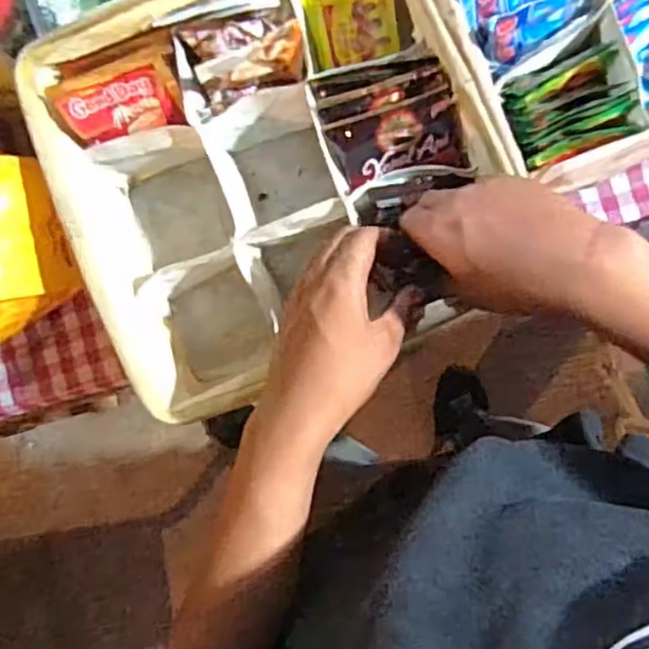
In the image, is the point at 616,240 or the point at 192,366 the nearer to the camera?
the point at 616,240

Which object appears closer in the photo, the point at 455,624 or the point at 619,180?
the point at 455,624

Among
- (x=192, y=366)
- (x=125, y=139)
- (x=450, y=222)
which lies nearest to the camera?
(x=450, y=222)

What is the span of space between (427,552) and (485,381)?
3.376 ft

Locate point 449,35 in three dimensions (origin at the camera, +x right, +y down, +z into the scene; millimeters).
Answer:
(80, -185, 410)

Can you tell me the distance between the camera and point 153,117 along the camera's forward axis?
0.482 m

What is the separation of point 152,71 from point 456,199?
9.18 inches

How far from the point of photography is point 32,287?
1.596 feet

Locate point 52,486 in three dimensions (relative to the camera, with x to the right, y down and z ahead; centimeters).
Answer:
(-56.1, 32.9, 144.0)

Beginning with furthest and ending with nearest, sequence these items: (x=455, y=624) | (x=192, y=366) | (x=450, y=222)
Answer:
(x=192, y=366)
(x=450, y=222)
(x=455, y=624)

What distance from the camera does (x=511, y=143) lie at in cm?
41.8

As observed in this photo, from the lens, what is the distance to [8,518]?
1.466m

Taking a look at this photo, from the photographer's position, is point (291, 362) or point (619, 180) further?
point (619, 180)

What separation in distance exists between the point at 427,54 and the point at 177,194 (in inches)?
9.34

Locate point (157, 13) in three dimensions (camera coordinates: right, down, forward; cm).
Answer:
(-11.6, -21.8, 45.5)

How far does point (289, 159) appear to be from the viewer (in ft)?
1.739

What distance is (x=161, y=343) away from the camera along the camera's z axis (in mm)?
496

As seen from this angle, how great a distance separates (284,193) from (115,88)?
5.87 inches

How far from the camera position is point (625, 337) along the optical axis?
1.083 feet

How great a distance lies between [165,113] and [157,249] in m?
0.118

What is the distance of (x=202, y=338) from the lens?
1.815ft

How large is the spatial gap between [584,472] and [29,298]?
15.68 inches

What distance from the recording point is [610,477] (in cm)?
41.1
